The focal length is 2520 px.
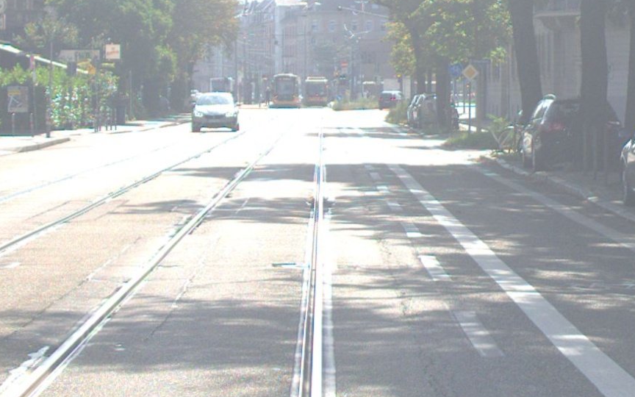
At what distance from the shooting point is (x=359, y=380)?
13237 mm

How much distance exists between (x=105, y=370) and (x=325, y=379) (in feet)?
3.96

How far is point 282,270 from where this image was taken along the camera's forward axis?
20.7 meters

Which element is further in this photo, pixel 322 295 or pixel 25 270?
pixel 25 270

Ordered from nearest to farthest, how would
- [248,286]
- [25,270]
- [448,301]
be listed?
[448,301] < [248,286] < [25,270]

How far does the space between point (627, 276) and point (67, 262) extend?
479 centimetres

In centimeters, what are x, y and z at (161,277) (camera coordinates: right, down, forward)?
(-127, 64, 2058)

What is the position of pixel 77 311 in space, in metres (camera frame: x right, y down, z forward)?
(-1.63, 0.76, 17.17)

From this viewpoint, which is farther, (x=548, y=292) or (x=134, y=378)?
(x=548, y=292)

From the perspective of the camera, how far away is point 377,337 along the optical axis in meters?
15.3

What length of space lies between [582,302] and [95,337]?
4214 millimetres

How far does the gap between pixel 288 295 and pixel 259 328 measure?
97.9 inches

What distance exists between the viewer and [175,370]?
13609 mm

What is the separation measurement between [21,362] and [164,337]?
158 centimetres

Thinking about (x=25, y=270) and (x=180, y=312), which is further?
(x=25, y=270)

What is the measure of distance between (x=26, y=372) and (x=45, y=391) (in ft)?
3.15

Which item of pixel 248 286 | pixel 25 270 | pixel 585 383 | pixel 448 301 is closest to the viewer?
pixel 585 383

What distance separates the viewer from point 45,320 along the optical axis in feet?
54.0

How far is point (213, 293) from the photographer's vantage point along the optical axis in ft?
61.4

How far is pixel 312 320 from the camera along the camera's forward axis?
54.1 feet

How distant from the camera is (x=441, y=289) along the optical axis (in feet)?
63.1

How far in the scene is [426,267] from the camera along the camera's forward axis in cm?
2138

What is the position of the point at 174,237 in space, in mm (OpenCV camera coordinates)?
(-1443, 397, 25525)
